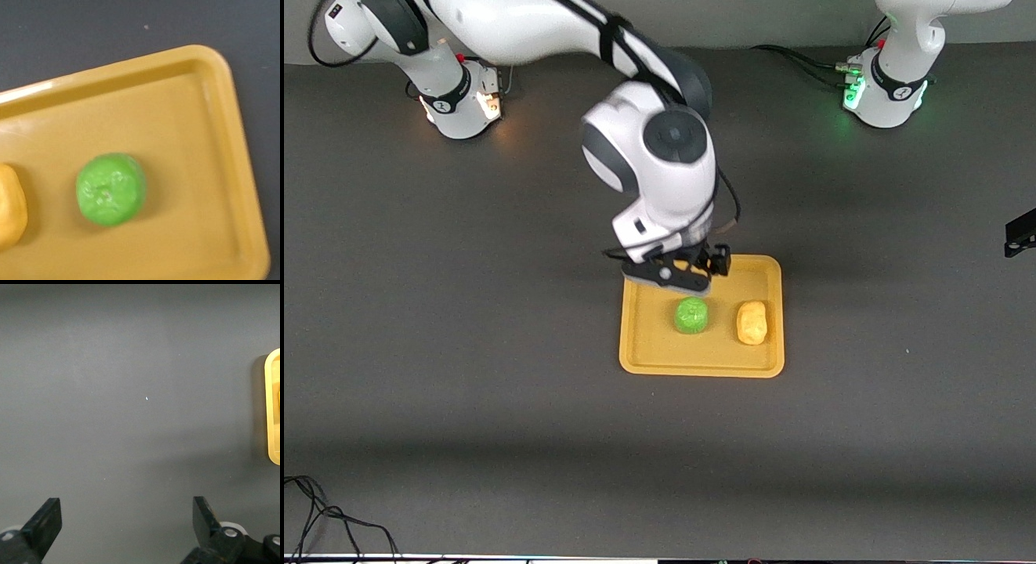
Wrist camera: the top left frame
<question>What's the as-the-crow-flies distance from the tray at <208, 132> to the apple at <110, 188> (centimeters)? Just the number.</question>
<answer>13.0</answer>
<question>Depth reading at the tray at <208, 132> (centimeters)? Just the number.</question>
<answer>41.1</answer>
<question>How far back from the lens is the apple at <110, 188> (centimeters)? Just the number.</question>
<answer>34.6</answer>
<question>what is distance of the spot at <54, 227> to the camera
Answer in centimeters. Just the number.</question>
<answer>41.2</answer>
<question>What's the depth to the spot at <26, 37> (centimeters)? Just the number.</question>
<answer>41.3</answer>
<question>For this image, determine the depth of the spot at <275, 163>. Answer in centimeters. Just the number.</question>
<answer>41.4</answer>
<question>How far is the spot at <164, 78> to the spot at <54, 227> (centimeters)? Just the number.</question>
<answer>20.0</answer>
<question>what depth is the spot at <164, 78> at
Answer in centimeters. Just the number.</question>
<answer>41.1</answer>
